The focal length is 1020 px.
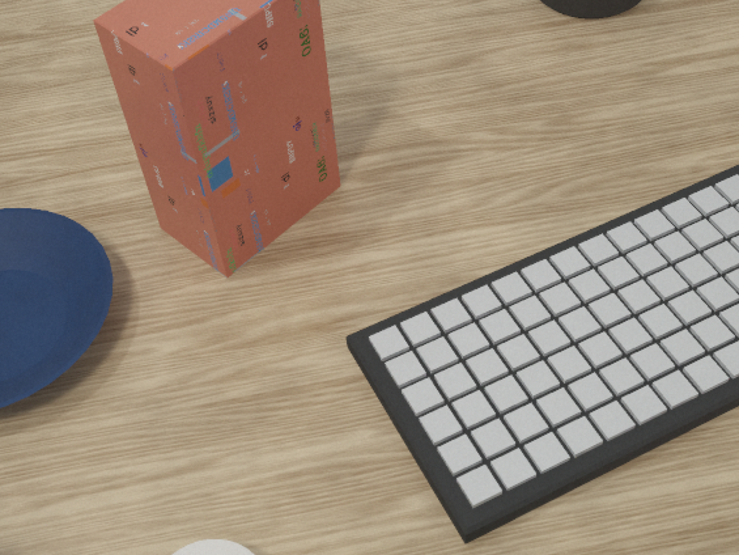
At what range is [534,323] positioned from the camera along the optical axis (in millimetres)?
548

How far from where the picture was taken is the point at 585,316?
0.549 meters

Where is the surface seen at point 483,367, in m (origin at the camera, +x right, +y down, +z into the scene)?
(0.059, 0.047, 0.533)

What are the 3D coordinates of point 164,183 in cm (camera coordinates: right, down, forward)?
(-11.6, -5.3, 57.7)

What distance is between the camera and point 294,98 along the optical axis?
0.560 m

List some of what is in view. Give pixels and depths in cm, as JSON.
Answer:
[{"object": "keyboard", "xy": [636, 327], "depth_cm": 54.2}, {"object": "box", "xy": [226, 97], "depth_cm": 51.7}]

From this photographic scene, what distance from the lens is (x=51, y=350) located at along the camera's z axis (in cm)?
57.0

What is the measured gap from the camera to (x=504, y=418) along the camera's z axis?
515mm

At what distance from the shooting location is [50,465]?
20.87 inches

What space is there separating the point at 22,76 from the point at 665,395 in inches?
19.42

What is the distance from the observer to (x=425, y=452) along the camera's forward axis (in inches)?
19.95

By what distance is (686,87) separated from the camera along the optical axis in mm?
682
